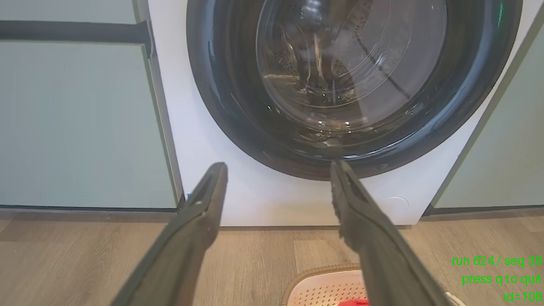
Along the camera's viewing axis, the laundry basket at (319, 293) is 50.2cm out.
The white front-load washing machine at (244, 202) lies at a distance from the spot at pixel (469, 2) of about 54.9cm.
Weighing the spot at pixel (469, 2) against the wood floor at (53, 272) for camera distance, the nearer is the spot at pixel (469, 2).
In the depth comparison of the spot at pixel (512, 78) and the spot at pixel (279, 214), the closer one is the spot at pixel (512, 78).
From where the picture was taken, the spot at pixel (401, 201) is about 63.5cm away.
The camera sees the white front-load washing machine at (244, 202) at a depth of 61.7cm.
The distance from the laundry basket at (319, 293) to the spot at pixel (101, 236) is 54.7cm.
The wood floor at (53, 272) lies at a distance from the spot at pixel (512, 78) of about 103.7cm.
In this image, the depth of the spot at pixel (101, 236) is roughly 68.0cm.
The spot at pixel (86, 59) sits 40.3cm from the camera.
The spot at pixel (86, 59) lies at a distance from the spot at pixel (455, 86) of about 59.0cm.
